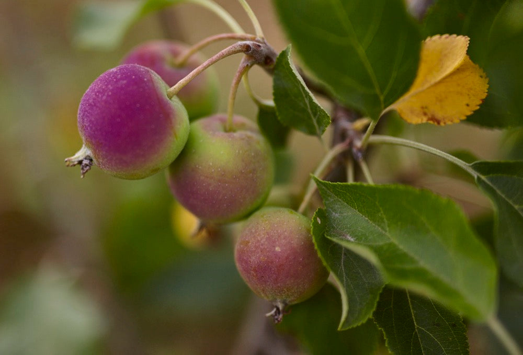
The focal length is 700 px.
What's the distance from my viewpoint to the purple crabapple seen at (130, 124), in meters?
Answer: Its depth is about 0.187 m.
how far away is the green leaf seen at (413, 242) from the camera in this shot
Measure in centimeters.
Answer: I'd estimate 17.2 cm.
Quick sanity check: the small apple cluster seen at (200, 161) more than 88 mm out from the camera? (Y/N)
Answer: Y
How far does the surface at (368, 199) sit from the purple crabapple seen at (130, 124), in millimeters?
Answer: I'd say 66 mm.
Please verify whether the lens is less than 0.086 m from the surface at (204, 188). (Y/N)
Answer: N
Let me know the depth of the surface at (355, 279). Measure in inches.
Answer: Looks like 7.5 in.
